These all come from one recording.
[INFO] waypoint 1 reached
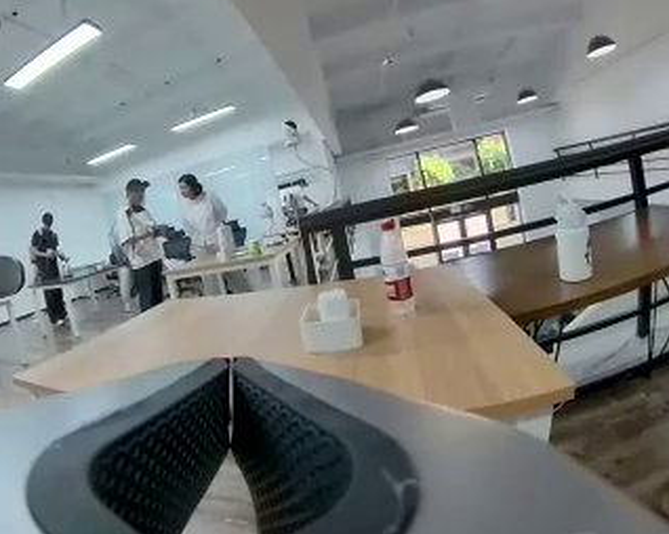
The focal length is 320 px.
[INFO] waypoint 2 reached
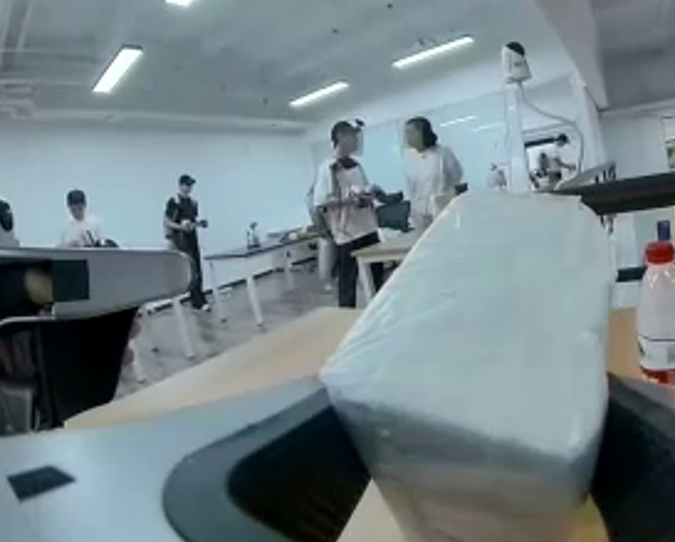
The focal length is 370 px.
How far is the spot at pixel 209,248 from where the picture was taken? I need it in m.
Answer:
6.34
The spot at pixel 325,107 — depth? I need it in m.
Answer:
6.59
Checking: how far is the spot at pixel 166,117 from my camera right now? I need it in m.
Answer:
5.54
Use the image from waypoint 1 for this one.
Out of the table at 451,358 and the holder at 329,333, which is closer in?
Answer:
table
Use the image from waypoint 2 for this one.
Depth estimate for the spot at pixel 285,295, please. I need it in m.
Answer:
5.32
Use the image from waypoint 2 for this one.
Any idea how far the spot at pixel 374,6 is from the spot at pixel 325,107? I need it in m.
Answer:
2.47
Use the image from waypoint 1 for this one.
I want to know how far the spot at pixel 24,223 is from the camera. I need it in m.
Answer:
4.08
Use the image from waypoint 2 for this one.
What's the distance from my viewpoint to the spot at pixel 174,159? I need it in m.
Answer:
6.03
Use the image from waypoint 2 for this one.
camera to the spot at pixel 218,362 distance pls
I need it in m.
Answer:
1.00
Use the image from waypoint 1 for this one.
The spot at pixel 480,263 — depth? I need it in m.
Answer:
1.16
